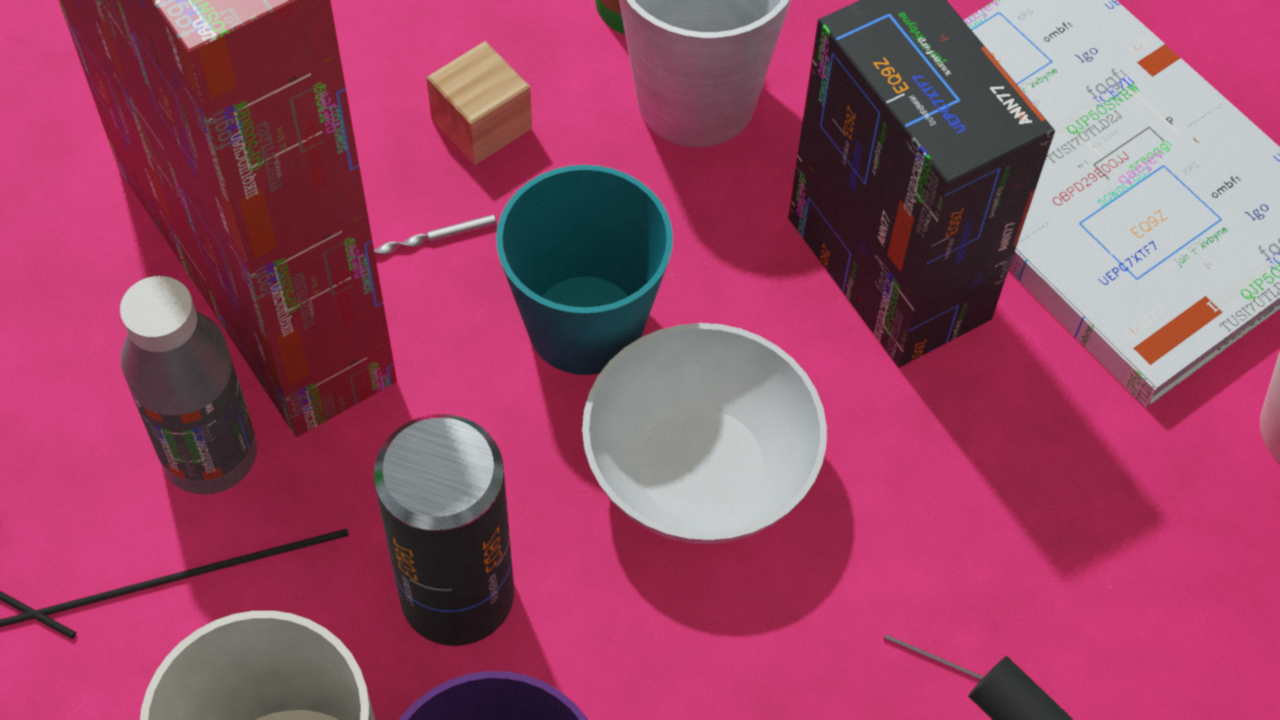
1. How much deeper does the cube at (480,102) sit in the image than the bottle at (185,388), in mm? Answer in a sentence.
The gap is 154 mm.
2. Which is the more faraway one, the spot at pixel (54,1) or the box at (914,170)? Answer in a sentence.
That's the spot at pixel (54,1).
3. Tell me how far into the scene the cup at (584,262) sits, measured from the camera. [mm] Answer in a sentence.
It's about 1009 mm away.
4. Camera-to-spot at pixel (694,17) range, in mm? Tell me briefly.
Roughly 1070 mm.
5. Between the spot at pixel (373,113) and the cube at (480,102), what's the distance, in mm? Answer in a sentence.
My estimate is 74 mm.
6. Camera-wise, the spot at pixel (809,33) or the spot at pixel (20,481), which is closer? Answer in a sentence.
It's the spot at pixel (20,481).
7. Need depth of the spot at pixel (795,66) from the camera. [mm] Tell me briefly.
Somewhere near 1091 mm.
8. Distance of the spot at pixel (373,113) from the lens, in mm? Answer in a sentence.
It's about 1070 mm away.
